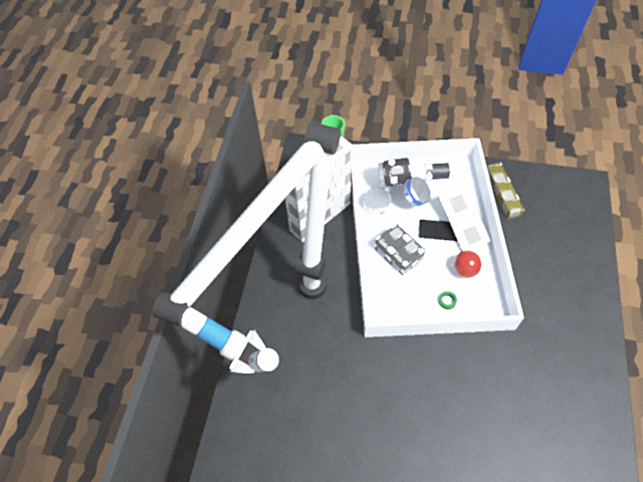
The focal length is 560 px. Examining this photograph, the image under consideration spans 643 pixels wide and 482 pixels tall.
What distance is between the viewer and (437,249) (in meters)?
1.605

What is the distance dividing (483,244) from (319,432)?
2.313 ft

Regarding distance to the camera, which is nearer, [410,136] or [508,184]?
[508,184]

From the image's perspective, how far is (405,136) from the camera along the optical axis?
114.41 inches

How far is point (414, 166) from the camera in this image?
1710mm

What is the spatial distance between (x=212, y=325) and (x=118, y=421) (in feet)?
4.127

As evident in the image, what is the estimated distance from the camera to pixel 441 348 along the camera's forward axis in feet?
4.771

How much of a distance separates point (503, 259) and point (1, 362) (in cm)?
205.8

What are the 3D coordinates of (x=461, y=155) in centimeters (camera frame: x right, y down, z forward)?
(44.7, -27.4, 177.5)

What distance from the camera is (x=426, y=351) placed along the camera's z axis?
57.13 inches

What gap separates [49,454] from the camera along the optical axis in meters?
2.130

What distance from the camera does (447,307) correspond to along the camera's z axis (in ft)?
4.898

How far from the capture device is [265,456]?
1.329 metres

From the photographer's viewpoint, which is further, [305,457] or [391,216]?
[391,216]

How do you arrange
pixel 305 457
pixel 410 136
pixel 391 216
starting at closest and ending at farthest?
1. pixel 305 457
2. pixel 391 216
3. pixel 410 136

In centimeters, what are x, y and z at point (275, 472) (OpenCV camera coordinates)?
(-10.8, 54.5, 130.9)

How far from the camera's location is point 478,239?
1574mm

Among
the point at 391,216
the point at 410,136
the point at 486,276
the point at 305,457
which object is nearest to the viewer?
the point at 305,457

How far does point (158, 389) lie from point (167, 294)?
27.4cm

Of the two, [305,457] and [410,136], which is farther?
[410,136]

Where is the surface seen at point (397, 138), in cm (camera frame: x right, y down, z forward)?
(39.6, -53.7, 290.0)

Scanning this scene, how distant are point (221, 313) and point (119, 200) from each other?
1275 mm

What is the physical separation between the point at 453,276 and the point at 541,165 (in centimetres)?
50.9
